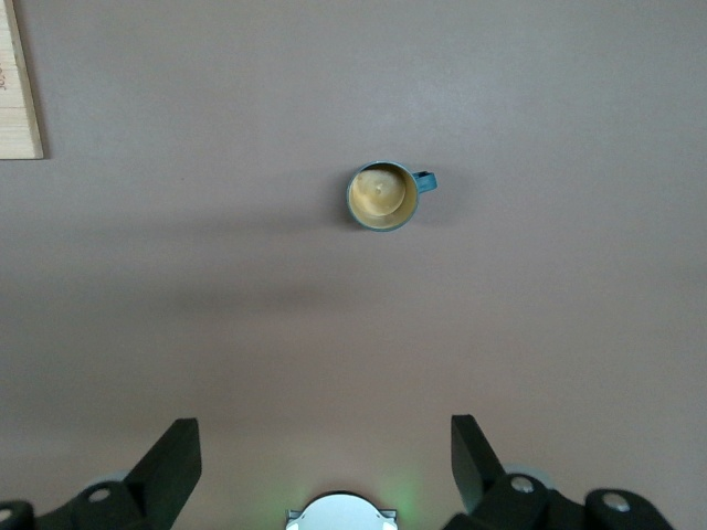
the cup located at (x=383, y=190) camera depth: 22.8 in
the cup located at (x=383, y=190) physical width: 3.7 in
